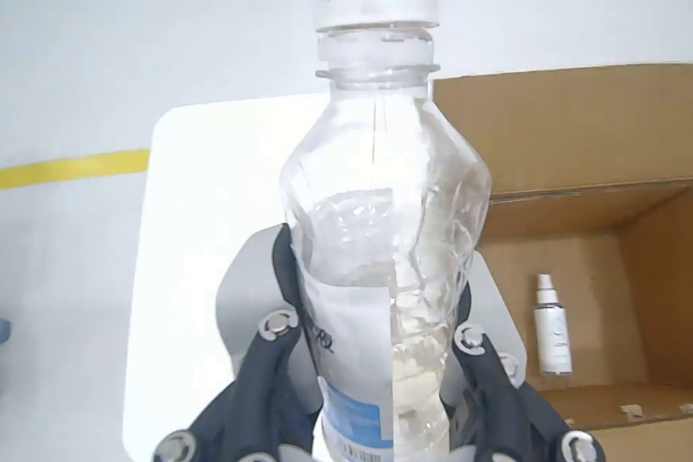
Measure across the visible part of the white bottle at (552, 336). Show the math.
Real size: about 13.5 cm
Edge pixels: (545, 274), (557, 375)
Size in the image = sqrt((557 - 545)^2 + (375 - 274)^2) = 102 px
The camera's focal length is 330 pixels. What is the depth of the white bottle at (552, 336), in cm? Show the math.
Distance = focal length * real size / size in the image = 330 * 13.5 / 102 = 43.7 cm
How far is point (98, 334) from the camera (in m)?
1.113
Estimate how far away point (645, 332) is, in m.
0.438
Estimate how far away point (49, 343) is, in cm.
111.1
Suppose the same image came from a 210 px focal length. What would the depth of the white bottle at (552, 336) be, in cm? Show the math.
Distance = focal length * real size / size in the image = 210 * 13.5 / 102 = 27.8 cm
